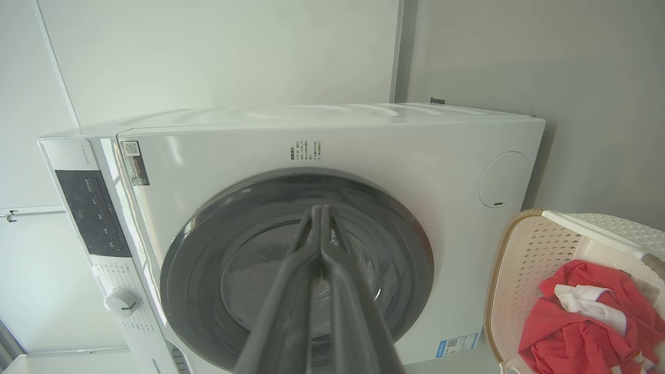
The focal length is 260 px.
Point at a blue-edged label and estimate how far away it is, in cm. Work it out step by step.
Location: (460, 344)
Endpoints: (438, 349), (476, 340)
Size in the image = √((476 − 438)² + (349 − 340)²) = 39 px
Physical size ≈ 10.0 cm
Distance = focal length × physical size / size in the image = 260 × 10.0 / 39 = 66.7 cm
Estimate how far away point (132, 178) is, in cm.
38.4
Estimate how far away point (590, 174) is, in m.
0.40
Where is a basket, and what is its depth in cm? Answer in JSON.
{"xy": [548, 238], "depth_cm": 40.2}
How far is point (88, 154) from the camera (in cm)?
41.7
